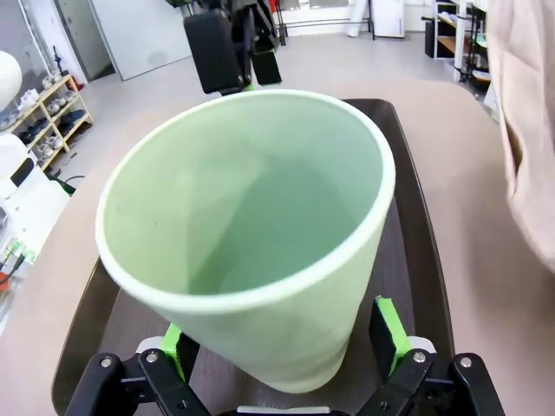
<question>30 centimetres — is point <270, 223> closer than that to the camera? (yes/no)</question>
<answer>yes</answer>
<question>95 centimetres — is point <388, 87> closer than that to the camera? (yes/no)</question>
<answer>yes</answer>
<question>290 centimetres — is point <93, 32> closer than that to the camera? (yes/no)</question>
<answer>no</answer>
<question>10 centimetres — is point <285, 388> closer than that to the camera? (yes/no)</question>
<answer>no</answer>
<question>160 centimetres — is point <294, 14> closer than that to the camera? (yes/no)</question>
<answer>no</answer>
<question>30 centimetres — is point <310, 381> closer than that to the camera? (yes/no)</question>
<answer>yes</answer>
